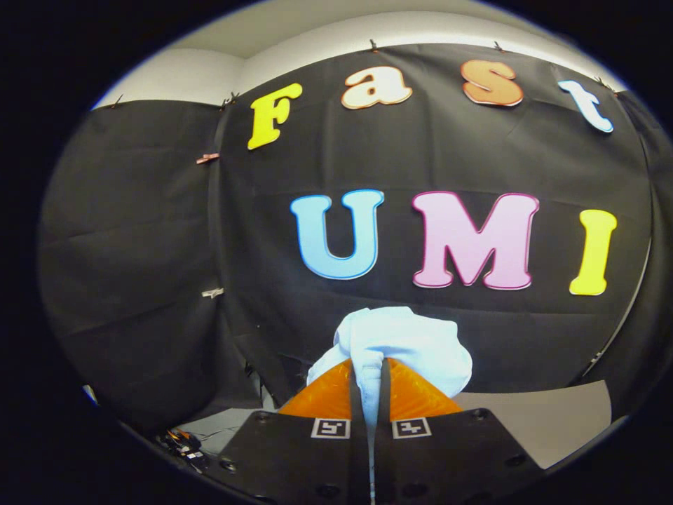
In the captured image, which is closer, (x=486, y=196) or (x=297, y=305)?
(x=486, y=196)

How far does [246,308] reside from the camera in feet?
3.295

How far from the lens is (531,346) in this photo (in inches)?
18.14

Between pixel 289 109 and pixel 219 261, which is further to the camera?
pixel 219 261

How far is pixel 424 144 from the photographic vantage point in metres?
0.537

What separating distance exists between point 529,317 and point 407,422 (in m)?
0.681

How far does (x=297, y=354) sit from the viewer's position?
0.921 meters

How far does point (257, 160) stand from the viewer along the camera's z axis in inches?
32.32

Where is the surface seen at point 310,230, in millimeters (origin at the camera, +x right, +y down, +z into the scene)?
(-86, -84, 754)

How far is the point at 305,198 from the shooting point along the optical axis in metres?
0.742

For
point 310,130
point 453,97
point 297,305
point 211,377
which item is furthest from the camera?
point 211,377

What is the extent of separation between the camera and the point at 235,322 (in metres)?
1.003

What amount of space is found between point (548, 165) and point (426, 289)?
0.560 m

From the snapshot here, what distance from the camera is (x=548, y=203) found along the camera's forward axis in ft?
1.314

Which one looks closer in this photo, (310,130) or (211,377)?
(310,130)

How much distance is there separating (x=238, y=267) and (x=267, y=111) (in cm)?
78.3

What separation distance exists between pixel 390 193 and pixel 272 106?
0.686m

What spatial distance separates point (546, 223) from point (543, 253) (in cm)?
9.6

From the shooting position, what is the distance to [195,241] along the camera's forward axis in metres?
0.897

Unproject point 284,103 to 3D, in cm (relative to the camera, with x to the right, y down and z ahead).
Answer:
(-24.1, -68.0, 71.6)

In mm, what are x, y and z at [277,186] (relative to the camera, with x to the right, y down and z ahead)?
(-222, -275, 790)

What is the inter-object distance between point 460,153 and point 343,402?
0.652 meters

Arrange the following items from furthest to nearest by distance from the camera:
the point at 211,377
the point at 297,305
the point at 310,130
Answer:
the point at 211,377 > the point at 297,305 > the point at 310,130
